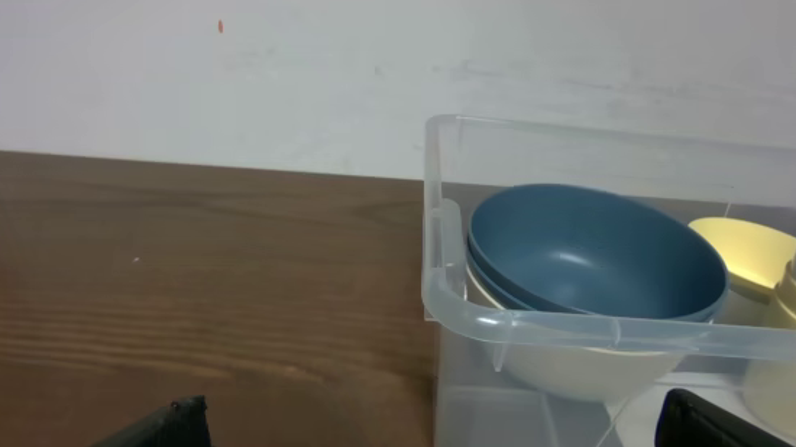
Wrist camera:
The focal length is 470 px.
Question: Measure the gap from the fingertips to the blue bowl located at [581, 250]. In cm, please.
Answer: 31.0 centimeters

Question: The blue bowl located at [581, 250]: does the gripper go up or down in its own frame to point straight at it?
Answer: down

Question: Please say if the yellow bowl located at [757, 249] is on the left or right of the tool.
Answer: right

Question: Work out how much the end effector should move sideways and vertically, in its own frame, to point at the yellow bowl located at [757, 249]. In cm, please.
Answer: 29.4 centimeters to the right; 10.7 centimeters down

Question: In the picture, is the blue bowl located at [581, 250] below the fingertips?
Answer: no

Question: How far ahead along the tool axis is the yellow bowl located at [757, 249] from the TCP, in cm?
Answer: 29.8 centimeters

